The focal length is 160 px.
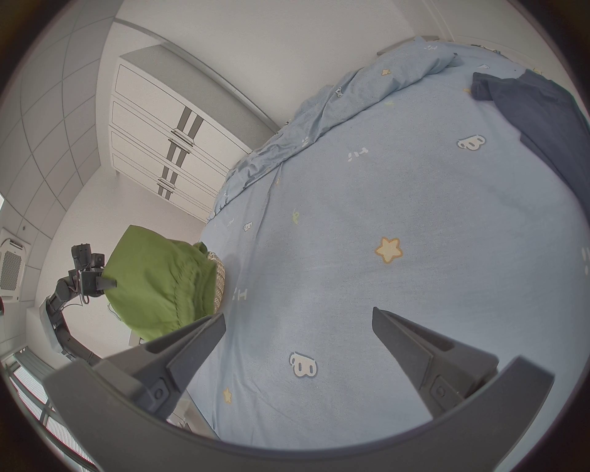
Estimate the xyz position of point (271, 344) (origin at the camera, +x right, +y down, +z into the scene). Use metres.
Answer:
(-0.042, 0.188, 0.244)

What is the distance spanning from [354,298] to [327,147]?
418 mm

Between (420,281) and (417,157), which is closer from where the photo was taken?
(420,281)

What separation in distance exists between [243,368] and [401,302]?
12.23 inches

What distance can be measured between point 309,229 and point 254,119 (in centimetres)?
150.9

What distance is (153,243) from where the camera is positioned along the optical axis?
0.701 feet

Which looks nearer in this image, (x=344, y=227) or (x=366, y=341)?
(x=366, y=341)

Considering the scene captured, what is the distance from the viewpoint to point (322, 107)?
1.578ft

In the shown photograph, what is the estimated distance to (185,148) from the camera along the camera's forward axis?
1.156 meters

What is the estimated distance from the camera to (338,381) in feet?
0.486

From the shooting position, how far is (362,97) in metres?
0.376

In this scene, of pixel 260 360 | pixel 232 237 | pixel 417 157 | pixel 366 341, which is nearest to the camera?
pixel 366 341

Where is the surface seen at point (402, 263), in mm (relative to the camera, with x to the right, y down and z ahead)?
(131, 32, 170)

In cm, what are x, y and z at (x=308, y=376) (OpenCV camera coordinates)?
(1.8, 19.2, 17.5)

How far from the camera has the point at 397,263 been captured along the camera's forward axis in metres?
0.175

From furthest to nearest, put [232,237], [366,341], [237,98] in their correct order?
[237,98], [232,237], [366,341]

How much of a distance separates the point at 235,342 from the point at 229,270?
0.229 meters

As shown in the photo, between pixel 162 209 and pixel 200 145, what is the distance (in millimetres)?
1373

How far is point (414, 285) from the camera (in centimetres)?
14.9

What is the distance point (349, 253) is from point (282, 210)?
24.7 centimetres

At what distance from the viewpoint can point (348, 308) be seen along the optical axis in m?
0.191

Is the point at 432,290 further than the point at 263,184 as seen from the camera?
No

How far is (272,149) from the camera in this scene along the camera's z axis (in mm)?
638
